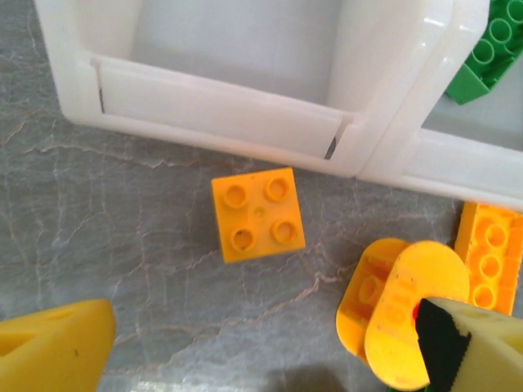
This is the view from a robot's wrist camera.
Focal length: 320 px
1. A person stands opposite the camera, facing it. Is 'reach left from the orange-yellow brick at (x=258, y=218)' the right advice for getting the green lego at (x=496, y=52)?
yes
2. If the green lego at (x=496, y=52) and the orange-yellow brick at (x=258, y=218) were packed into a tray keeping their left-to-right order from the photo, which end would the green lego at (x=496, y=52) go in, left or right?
right
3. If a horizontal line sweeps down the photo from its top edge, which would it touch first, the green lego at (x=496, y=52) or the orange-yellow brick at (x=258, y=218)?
the green lego
